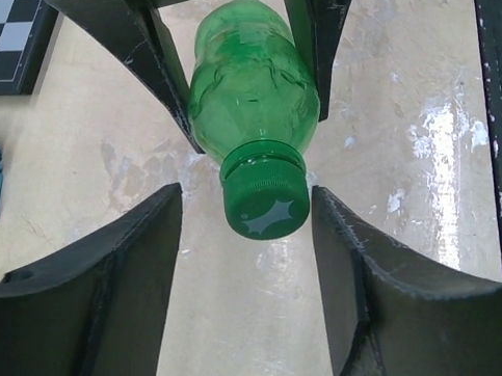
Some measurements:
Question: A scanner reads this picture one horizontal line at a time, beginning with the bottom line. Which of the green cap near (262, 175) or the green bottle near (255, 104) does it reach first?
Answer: The green cap.

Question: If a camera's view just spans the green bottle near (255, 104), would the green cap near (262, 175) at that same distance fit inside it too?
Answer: Yes.

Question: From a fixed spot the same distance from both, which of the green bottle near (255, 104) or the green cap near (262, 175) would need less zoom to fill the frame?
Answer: The green bottle.

